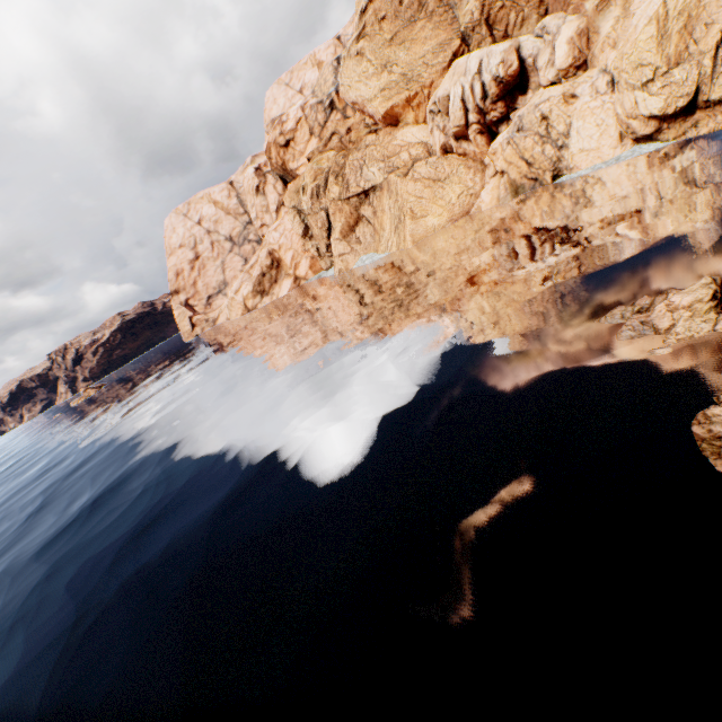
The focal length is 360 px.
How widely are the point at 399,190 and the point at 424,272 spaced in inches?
847

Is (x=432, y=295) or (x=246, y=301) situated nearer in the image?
(x=432, y=295)

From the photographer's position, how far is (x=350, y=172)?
48.8 m

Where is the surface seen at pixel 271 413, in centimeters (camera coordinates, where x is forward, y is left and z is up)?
(1797, 446, -261)

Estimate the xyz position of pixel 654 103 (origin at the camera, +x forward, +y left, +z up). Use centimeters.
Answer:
(2286, -1861, 1632)

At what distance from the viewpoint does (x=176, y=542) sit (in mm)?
12219

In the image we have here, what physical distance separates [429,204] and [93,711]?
44.1m

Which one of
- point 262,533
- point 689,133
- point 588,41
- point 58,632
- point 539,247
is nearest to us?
point 262,533

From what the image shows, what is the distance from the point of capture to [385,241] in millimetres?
44781

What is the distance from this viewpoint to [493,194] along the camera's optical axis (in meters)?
36.3

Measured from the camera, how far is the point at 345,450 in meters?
11.9

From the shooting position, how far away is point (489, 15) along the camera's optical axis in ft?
119

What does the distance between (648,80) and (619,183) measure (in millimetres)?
7128

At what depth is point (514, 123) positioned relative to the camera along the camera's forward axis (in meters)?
32.0

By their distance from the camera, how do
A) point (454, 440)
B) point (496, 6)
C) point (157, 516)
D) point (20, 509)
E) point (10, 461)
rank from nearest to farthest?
point (454, 440)
point (157, 516)
point (20, 509)
point (496, 6)
point (10, 461)

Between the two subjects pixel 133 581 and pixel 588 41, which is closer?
pixel 133 581

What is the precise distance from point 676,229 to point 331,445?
15121 mm

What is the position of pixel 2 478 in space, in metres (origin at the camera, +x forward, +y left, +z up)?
(42.81, 42.48, -13.98)

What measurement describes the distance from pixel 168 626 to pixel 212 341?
5186 cm

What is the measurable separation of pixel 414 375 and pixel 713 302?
27.9ft

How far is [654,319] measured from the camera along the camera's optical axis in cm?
923

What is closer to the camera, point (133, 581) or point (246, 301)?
point (133, 581)

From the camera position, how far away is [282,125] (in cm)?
6425
